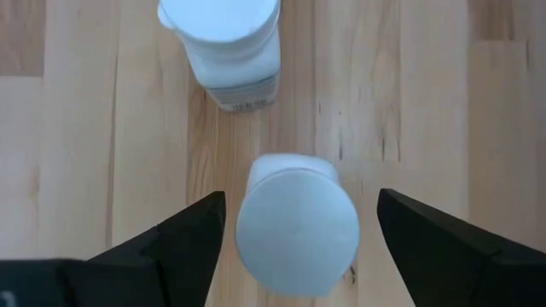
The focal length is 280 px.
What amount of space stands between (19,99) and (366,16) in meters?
0.22

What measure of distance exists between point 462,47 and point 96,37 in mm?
236

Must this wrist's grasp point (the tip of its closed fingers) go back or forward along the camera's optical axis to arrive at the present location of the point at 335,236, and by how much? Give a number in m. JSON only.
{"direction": "back", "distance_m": 0.023}

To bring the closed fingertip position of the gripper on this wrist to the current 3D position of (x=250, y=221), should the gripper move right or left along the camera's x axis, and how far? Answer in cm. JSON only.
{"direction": "left", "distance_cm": 1.8}

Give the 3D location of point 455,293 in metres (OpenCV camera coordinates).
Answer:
(0.044, 0.033, 0.066)

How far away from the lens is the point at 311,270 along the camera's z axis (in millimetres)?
85

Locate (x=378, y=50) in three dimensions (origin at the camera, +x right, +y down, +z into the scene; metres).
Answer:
(0.067, -0.069, 0.178)

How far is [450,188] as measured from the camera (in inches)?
6.88

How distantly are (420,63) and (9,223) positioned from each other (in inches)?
10.73

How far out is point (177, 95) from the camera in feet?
0.56

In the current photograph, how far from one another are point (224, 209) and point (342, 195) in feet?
0.15

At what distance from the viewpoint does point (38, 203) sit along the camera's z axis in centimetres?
16.5

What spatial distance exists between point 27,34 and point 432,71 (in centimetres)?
25.7

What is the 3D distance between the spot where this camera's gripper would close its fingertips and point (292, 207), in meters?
0.02

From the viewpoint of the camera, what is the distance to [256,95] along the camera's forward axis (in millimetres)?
136

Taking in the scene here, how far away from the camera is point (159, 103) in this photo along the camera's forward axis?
0.17 meters

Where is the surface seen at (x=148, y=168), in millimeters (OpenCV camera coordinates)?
(-78, 7, 169)

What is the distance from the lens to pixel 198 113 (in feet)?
0.56

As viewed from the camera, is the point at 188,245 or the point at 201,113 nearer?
the point at 188,245

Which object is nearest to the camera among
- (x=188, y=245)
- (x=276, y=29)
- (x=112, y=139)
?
(x=188, y=245)

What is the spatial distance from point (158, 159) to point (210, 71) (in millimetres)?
86

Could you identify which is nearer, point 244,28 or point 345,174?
point 244,28

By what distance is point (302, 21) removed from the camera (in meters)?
0.18

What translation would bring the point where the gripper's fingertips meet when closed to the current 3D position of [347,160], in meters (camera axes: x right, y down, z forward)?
(0.035, -0.016, 0.065)

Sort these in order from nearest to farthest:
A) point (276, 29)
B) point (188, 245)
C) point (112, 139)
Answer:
point (188, 245) < point (276, 29) < point (112, 139)

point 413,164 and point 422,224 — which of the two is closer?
point 422,224

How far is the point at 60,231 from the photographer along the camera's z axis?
6.48 inches
